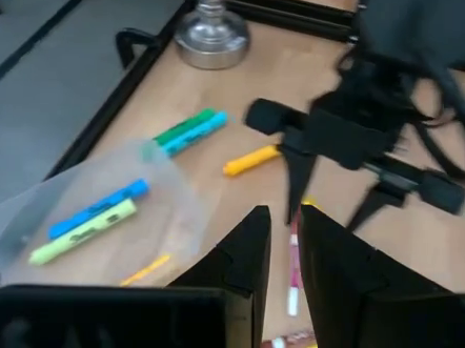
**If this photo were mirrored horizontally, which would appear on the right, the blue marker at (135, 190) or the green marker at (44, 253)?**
the green marker

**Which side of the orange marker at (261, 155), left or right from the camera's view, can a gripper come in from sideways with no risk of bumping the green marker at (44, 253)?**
right

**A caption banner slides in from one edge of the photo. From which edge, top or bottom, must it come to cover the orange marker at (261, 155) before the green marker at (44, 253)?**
top

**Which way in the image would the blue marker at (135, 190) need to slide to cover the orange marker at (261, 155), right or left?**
right

